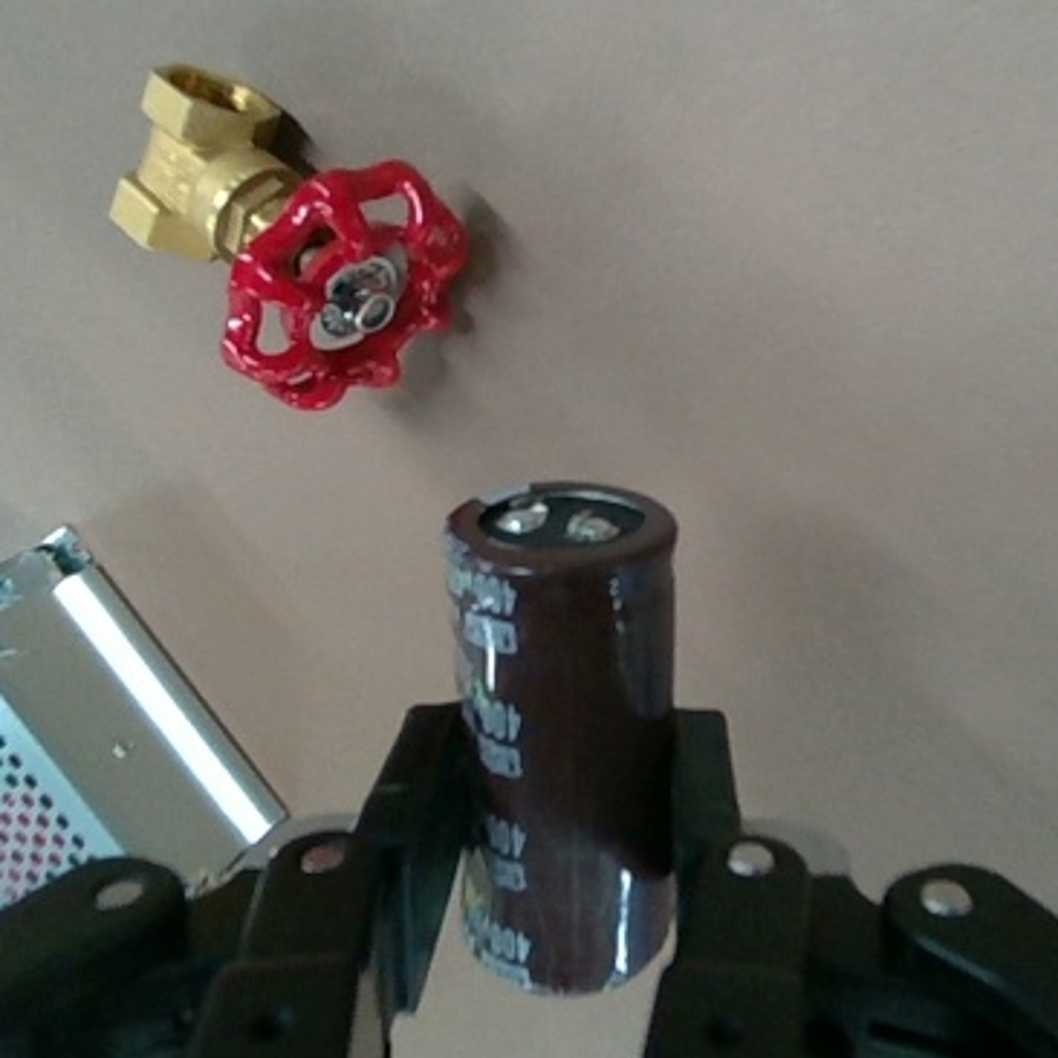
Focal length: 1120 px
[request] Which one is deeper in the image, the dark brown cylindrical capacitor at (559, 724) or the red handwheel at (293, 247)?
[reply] That would be the red handwheel.
